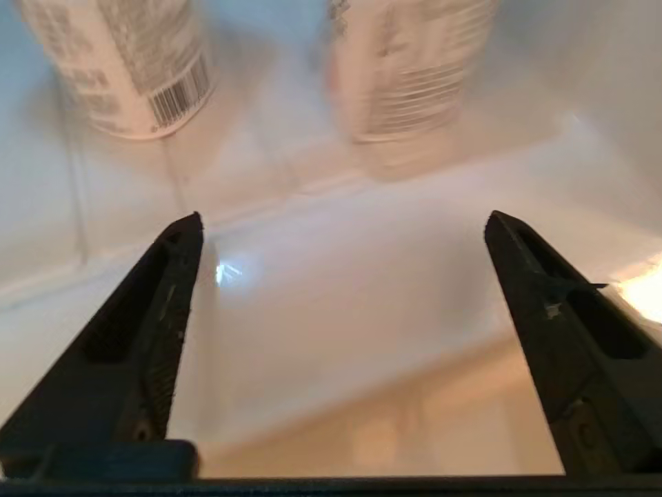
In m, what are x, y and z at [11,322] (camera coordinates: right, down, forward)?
(-0.092, 0.021, 0.124)

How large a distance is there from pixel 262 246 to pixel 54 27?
0.089 metres

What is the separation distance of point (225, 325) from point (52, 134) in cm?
9.8

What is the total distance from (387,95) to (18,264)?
12.5 centimetres

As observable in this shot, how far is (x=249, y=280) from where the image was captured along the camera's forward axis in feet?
0.420

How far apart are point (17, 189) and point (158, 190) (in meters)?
0.048

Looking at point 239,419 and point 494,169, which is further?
point 494,169

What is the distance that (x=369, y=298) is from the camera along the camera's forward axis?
0.126m

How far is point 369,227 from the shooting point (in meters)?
0.136

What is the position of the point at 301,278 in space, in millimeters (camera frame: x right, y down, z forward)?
(-8, 8, 128)

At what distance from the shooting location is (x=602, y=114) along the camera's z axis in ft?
0.496

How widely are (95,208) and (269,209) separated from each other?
2.27 inches

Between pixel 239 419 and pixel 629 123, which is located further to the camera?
pixel 629 123

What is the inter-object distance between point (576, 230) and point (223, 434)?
0.385 ft

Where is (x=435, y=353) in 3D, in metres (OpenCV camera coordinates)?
(0.028, 0.028, 0.123)

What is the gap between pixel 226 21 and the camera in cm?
17.9

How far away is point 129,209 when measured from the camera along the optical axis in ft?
0.467

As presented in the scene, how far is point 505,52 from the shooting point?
0.169m

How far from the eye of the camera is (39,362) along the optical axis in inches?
4.70

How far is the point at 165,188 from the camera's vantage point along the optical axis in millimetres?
146
